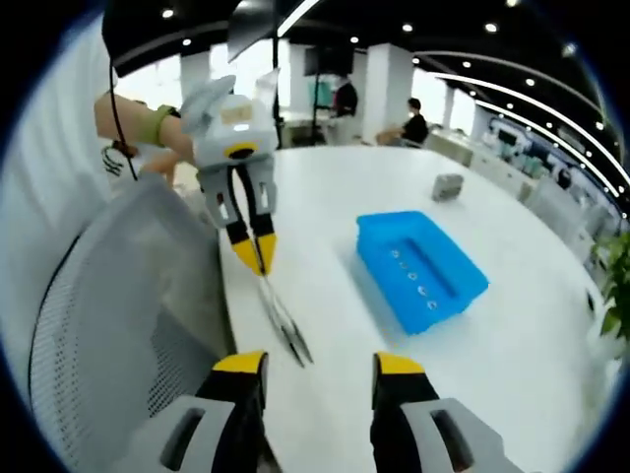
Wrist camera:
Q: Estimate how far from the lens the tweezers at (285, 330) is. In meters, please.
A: 0.208
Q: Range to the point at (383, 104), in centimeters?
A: 290.7
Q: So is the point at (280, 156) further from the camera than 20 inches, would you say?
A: yep
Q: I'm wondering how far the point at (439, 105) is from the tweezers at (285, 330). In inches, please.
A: 237.7
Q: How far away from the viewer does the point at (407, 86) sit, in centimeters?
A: 270.1
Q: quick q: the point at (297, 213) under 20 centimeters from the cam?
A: nope
